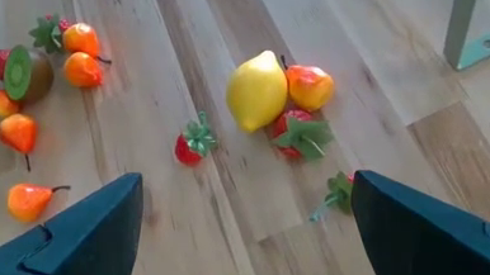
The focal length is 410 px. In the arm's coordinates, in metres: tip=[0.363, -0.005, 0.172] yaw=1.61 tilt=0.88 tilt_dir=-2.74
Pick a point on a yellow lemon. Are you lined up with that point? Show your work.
Yellow lemon: pixel (255, 94)
Going straight down, the gripper lands at: (346, 255)
Offset right in the picture: about -0.042 m
Offset up in the picture: about 0.103 m
Picture right, in the arm's axes = (cos(yaw), sin(yaw)) = (cos(1.61), sin(1.61)) = (-0.039, 0.999)
Picture up, in the arm's axes = (-sin(yaw), cos(yaw)) = (-0.999, -0.039)
Move = offset right * picture right + offset up * picture up = -0.042 * (-0.039, 0.999) + 0.103 * (-0.999, -0.039) = (-0.101, -0.046) m
Goal = tip + move = (0.363, -0.005) + (-0.101, -0.046) = (0.262, -0.051) m
Length of the move = sqrt((-0.101)^2 + (-0.046)^2) = 0.111 m
Lined up (within 0.02 m)? 0.111 >= 0.02, so no
